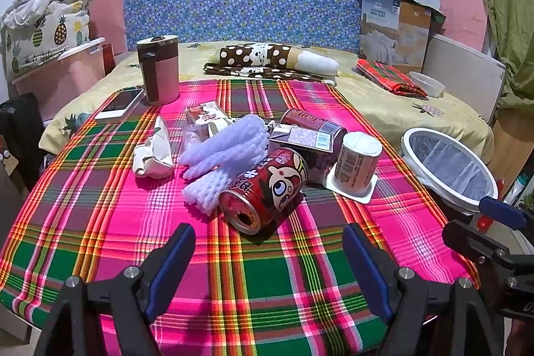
Q1. Going left to right through the image, is the red cartoon can at column 259, row 193 the first of the red cartoon can at column 259, row 193 and the phone at column 119, row 107 you would count? Return JSON.
A1. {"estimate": "no"}

Q2. Drawing a vertical line through the phone at column 119, row 107, how many of the red cartoon can at column 259, row 193 and the phone at column 119, row 107 lie strictly to its left in the picture: none or one? Return JSON.
A2. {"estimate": "none"}

Q3. Rotating the picture 90 degrees counterclockwise, which would sit farther right, the red cartoon can at column 259, row 193 or the phone at column 119, row 107? Return JSON.
A3. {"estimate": "the red cartoon can"}

